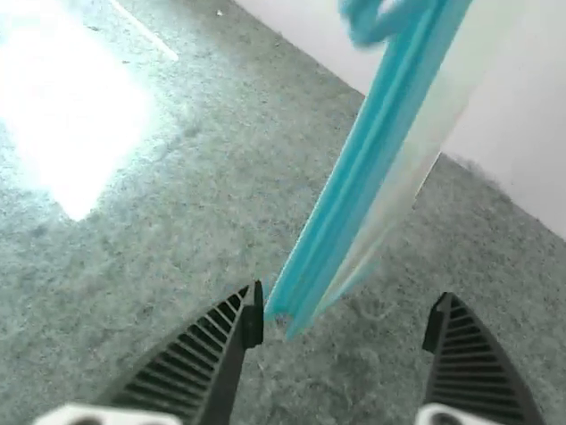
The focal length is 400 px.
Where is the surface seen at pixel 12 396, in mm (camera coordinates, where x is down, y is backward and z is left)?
(103, -226, 150)

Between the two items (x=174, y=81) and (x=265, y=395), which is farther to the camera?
(x=174, y=81)

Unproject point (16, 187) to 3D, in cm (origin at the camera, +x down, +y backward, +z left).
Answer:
(-1.9, -31.2, 20.3)

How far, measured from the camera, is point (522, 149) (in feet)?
1.292

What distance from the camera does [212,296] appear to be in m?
0.286

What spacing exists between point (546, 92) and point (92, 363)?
420 mm

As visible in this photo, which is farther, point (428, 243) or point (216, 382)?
point (428, 243)

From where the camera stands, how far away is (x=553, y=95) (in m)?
0.357

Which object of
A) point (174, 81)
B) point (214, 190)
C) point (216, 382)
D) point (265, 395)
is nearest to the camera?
point (216, 382)

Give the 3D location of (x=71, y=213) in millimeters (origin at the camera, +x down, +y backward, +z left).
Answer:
(1, -307, 158)

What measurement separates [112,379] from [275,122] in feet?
0.921

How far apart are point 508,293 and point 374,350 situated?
0.142 m

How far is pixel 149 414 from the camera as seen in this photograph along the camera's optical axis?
0.241ft

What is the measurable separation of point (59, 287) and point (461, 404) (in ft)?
0.869

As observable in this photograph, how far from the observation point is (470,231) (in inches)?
14.87

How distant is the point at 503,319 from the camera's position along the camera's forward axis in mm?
322

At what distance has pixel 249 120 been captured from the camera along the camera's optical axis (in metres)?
0.417

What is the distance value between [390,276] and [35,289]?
10.08 inches

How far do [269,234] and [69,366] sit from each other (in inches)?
6.40

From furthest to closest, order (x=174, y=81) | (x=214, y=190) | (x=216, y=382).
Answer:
1. (x=174, y=81)
2. (x=214, y=190)
3. (x=216, y=382)

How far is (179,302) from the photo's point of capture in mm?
279

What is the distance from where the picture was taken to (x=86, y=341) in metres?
0.252

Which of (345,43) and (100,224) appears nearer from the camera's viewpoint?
(100,224)
